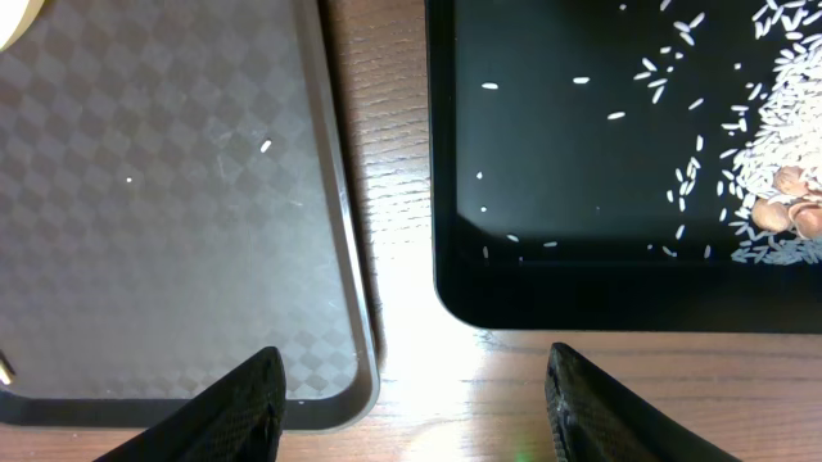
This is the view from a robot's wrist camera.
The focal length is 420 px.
(1) How far from the tips of my gripper is the black tray near <574, 167> (cm)?
Solution: About 13.5 centimeters
